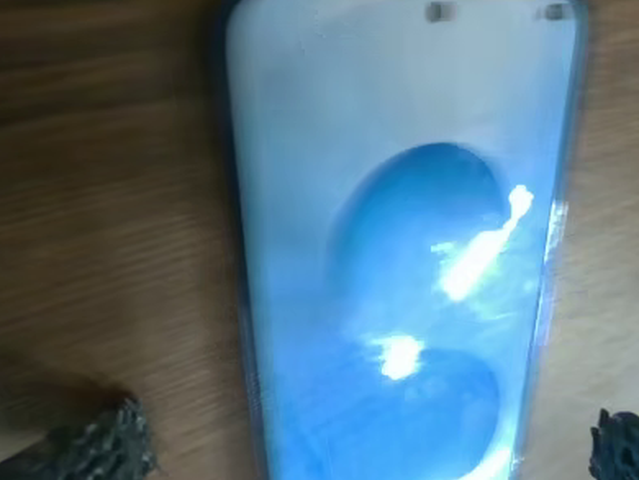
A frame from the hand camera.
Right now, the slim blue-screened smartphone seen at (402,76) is 0.063 m from the gripper tips.
